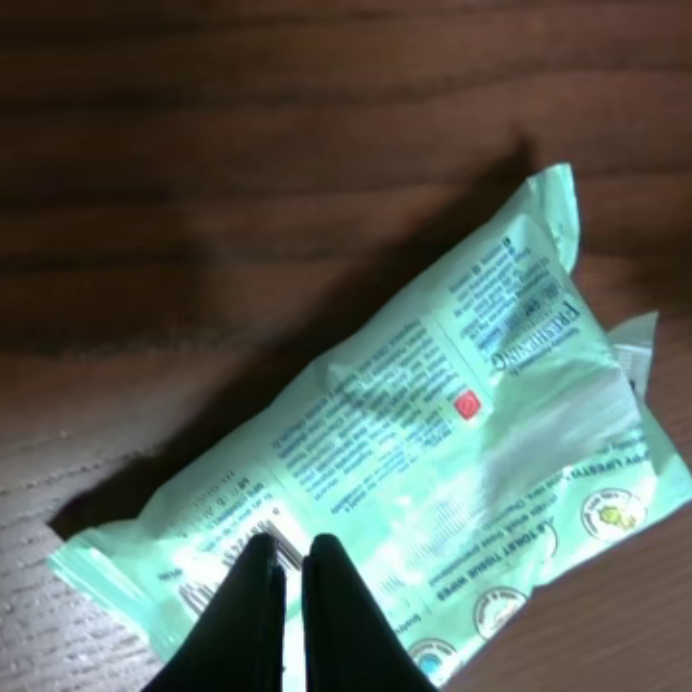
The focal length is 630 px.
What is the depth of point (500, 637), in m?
0.173
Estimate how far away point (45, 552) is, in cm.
13.0
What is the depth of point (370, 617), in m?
0.067
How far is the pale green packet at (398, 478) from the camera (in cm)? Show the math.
Physical size ≈ 7.0 cm
Edge pixels: (310, 366), (507, 617)
Apparent size = sqrt((507 - 310)^2 + (617 - 366)^2) = 319 px
Depth = focal length * physical size / apparent size = 630 * 7.0 / 319 = 13.8 cm
